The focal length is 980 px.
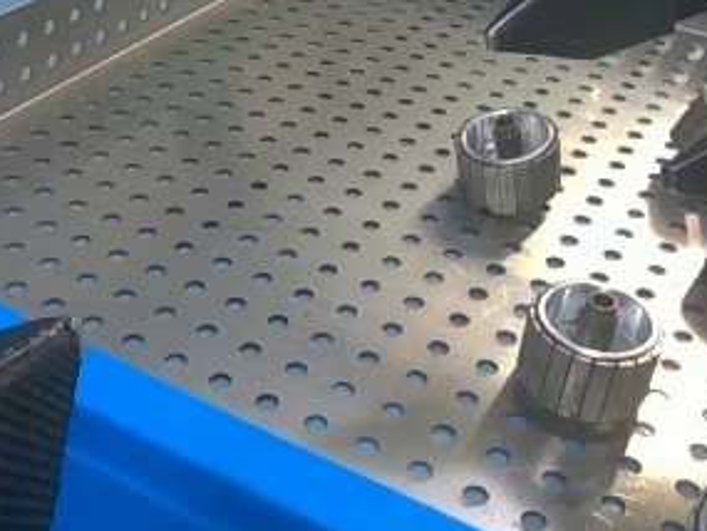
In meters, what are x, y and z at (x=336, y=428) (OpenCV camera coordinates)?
(-0.005, 0.042, 0.248)

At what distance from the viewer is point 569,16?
9.45 inches

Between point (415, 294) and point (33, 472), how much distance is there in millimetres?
214

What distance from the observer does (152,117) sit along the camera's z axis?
37.5 cm

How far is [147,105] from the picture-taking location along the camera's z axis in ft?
1.255

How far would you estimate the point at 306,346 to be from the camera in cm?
27.3

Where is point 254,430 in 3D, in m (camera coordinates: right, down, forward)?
(-0.018, 0.029, 0.172)

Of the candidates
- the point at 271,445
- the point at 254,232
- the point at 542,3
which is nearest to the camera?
the point at 271,445

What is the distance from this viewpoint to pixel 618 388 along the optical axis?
250mm

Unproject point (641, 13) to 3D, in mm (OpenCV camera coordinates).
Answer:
(71, -63, 244)

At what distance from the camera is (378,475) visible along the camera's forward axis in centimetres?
23.7

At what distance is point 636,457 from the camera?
24.7 centimetres

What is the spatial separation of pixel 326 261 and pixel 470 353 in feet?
0.188

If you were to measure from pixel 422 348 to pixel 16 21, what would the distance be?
20.6 cm

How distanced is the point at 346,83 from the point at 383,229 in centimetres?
11.0

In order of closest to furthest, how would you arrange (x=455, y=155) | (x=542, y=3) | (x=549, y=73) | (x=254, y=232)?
1. (x=542, y=3)
2. (x=254, y=232)
3. (x=455, y=155)
4. (x=549, y=73)

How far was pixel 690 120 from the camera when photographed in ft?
1.175

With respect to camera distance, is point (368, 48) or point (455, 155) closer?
point (455, 155)

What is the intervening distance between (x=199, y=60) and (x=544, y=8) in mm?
216

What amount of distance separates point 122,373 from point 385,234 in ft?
0.504

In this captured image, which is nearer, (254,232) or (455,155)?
(254,232)

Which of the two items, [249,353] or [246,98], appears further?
[246,98]

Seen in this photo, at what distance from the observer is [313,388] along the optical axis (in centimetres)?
26.0
